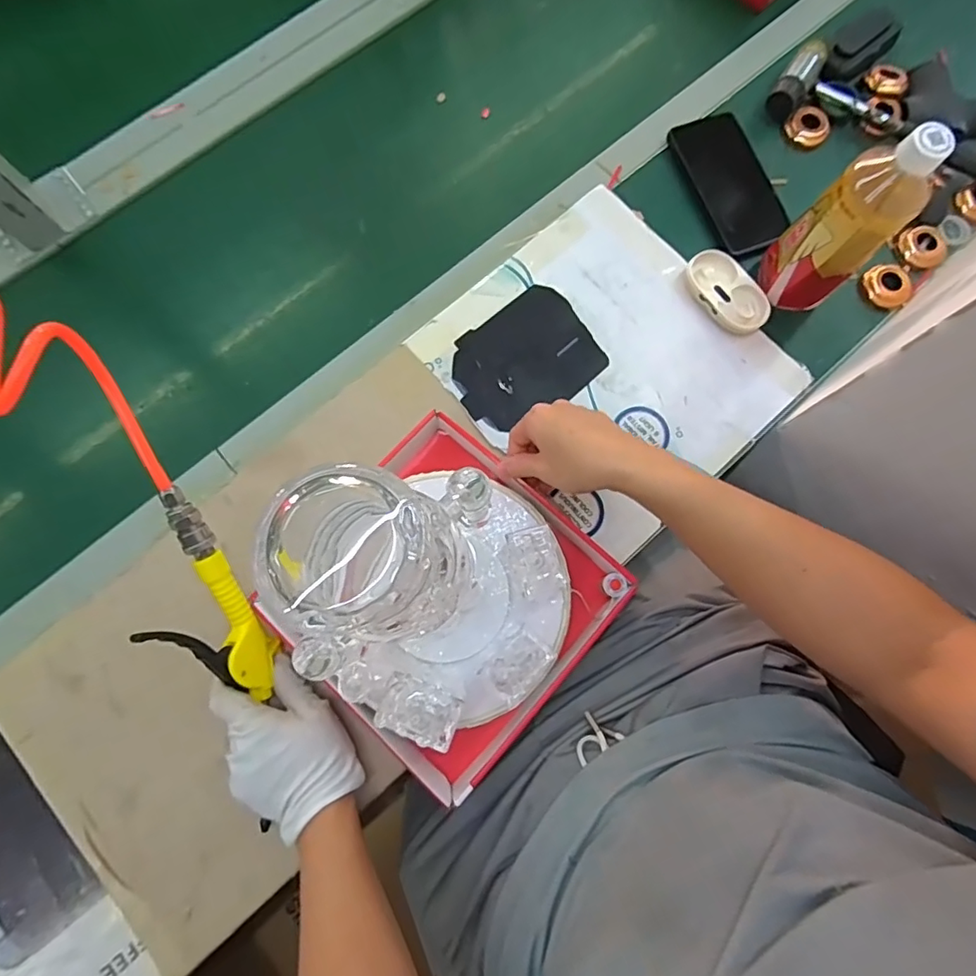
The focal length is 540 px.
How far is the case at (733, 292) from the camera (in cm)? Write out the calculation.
Endpoints: (694, 256), (759, 329)
Physical size ≈ 10.1 cm
Apparent size = √((759 - 694)² + (329 - 256)²) = 98 px
Depth = focal length · physical size / apparent size = 540 · 10.1 / 98 = 55.7 cm
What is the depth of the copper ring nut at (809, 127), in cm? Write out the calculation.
Endpoints: (791, 144), (824, 111)
Physical size ≈ 5.3 cm
Apparent size = √((824 - 791)² + (144 - 111)²) = 47 px
Depth = focal length · physical size / apparent size = 540 · 5.3 / 47 = 60.9 cm
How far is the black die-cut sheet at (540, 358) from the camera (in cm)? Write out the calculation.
Endpoints: (463, 406), (581, 322)
Physical size ≈ 14.7 cm
Apparent size = √((581 - 463)² + (406 - 322)²) = 145 px
Depth = focal length · physical size / apparent size = 540 · 14.7 / 145 = 54.7 cm
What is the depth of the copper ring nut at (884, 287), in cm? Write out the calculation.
Endpoints: (861, 287), (913, 287)
Physical size ≈ 5.5 cm
Apparent size = 913 - 861 = 52 px
Depth = focal length · physical size / apparent size = 540 · 5.5 / 52 = 57.1 cm
